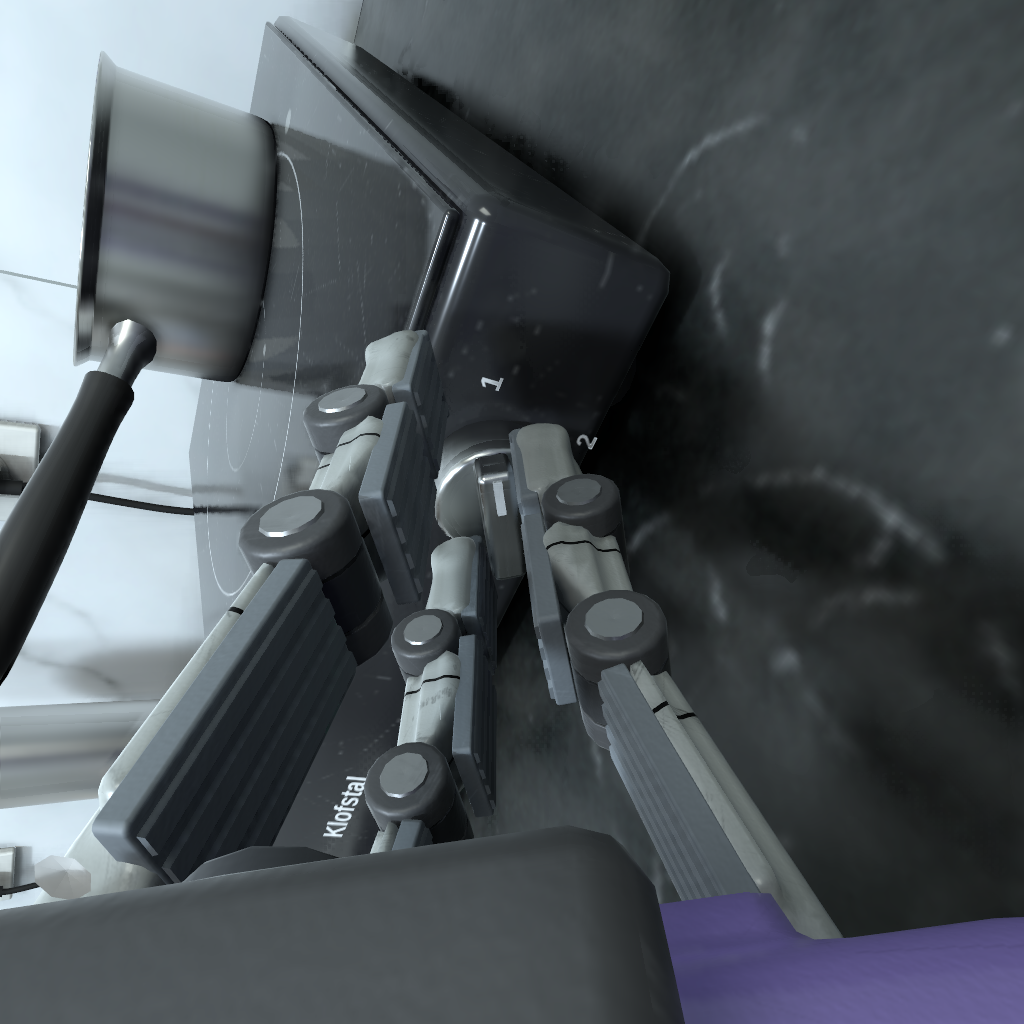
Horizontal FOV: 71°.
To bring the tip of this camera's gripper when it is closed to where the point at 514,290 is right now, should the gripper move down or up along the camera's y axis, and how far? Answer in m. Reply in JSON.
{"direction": "up", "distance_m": 0.052}

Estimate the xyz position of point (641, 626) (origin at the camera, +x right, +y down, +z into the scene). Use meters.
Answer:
(0.019, 0.016, 0.102)

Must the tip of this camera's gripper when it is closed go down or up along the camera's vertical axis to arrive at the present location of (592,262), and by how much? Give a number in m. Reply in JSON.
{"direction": "up", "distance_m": 0.058}

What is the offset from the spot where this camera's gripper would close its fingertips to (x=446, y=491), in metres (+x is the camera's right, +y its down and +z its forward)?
(-0.012, -0.006, 0.021)

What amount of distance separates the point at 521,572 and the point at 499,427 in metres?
0.04

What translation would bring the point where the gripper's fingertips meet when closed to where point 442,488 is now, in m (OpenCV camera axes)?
(-0.013, -0.006, 0.020)

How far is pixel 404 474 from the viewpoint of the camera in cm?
10.7

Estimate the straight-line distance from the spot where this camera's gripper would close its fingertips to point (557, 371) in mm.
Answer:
45

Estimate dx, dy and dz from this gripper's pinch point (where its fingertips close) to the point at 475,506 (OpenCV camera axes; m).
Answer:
(-0.005, -0.002, 0.025)

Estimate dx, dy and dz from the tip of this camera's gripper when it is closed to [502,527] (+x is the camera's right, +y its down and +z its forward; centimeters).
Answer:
(0.2, 0.3, 1.6)

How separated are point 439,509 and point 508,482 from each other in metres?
0.02

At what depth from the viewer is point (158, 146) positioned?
0.29 meters

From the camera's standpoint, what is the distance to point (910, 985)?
0.04m

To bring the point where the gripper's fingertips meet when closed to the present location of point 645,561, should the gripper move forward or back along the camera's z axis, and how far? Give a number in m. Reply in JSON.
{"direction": "forward", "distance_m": 0.033}

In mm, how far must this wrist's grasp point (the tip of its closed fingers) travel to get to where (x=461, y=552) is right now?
22

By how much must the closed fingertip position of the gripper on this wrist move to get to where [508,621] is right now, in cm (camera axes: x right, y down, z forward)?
(0.3, 3.7, 8.9)

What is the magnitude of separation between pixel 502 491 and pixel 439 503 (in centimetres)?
2.1

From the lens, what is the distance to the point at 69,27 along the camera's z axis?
0.41m

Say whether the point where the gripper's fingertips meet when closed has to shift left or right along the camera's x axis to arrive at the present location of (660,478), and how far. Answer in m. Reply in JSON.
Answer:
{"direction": "right", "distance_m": 0.043}

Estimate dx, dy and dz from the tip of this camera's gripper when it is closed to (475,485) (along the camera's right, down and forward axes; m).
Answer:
(-0.005, -0.007, 0.021)
